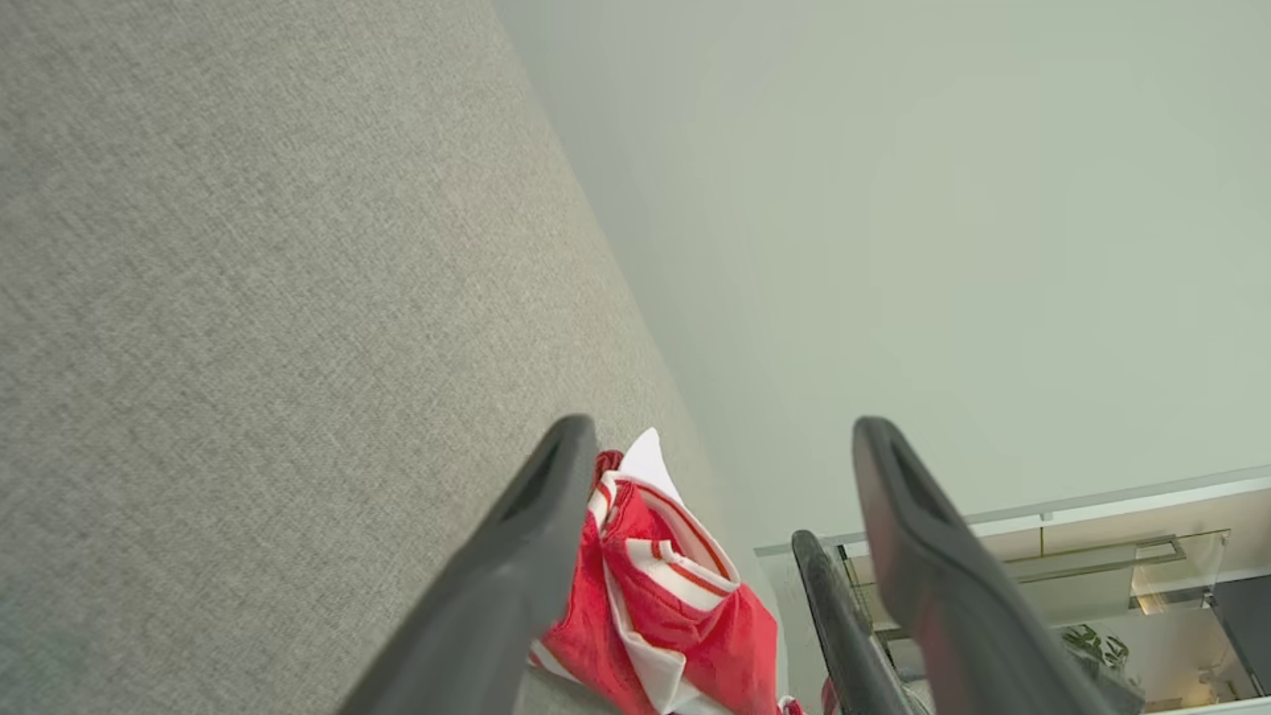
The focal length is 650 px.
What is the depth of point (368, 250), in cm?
21.0
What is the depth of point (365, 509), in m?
0.192
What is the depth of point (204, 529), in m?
0.151
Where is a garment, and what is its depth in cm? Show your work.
Location: (663, 639)
Endpoints: (623, 709), (719, 545)
Size in the image = √((719 - 623)² + (709 - 545)²) = 190 px
Actual size ≈ 8.2 cm
Depth = focal length × actual size / size in the image = 650 × 8.2 / 190 = 28.1 cm
